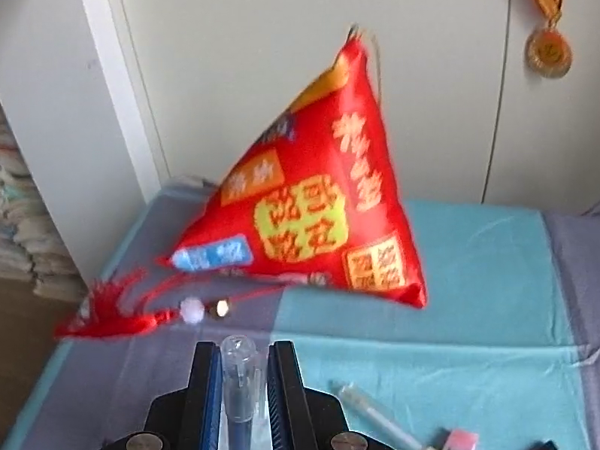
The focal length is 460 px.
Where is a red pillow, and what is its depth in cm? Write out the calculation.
Location: (307, 208)
Edges: (296, 281), (329, 68)
Apparent size = √((329 - 296)² + (281 - 68)²) = 216 px
Real size ≈ 15.9 cm
Depth = focal length × real size / apparent size = 460 × 15.9 / 216 = 33.9 cm
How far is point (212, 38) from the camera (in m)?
0.600
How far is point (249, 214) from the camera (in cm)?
32.4
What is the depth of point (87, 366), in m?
0.360
